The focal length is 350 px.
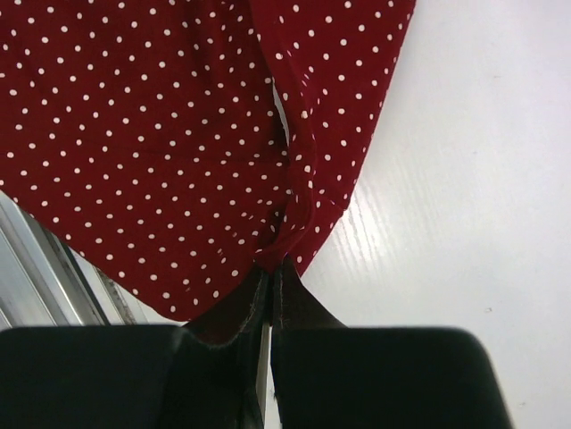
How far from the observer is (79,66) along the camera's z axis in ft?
0.666

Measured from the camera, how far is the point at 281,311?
87 mm

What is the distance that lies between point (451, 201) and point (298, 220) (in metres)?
0.116

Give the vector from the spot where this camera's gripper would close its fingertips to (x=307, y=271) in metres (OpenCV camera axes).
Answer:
(0.019, 0.019, 0.099)

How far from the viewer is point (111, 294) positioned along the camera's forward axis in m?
0.243

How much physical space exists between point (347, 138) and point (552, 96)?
14.6 centimetres

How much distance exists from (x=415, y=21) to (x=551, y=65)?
0.095 m

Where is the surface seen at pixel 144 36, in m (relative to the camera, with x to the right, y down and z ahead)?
(-0.081, -0.103, 0.199)

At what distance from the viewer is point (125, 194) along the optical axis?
8.25 inches

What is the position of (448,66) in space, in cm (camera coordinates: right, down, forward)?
(10.4, -9.7, 22.5)

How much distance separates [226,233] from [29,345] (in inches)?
7.04

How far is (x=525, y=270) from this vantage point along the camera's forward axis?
25.2 centimetres

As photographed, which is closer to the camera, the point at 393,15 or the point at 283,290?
the point at 283,290

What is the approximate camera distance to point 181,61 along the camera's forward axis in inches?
7.93

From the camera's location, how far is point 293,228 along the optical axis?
19.5 centimetres

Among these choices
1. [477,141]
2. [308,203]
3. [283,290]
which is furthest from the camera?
[477,141]

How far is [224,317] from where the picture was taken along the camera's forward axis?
0.268 feet

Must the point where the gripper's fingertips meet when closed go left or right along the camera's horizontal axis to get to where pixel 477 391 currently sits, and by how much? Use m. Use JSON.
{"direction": "right", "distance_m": 0.021}

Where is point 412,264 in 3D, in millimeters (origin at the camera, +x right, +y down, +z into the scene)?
(89, 33, 249)

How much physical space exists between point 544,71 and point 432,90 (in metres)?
0.074

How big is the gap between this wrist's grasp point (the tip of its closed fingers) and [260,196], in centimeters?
6.9

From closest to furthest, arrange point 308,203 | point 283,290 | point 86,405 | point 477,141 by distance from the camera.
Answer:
point 86,405, point 283,290, point 308,203, point 477,141

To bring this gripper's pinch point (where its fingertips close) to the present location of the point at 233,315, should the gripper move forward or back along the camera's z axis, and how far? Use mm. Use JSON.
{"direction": "back", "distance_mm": 65}

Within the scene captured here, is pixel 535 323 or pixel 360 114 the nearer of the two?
pixel 360 114

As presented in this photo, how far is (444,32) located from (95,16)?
0.688ft

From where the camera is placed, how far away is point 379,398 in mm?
29
